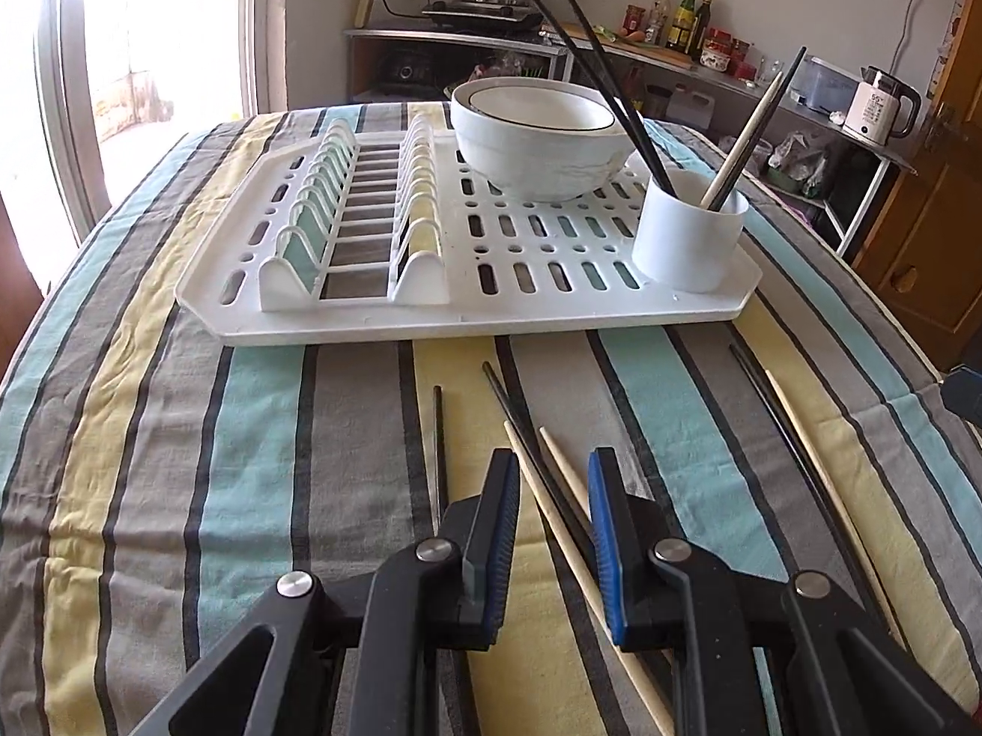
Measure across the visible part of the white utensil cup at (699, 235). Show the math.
Actual size ≈ 6.4 cm
Edge pixels: (641, 215), (735, 248)
Apparent size = √((735 - 641)² + (248 - 215)²) = 100 px
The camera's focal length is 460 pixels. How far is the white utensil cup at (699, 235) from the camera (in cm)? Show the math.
Distance from the camera = focal length × actual size / apparent size = 460 × 6.4 / 100 = 29.4 cm
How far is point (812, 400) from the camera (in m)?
0.262
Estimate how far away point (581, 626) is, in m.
0.150
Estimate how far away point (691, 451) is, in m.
0.218
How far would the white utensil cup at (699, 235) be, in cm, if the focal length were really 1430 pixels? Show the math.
Distance from the camera = focal length × actual size / apparent size = 1430 × 6.4 / 100 = 91.5 cm
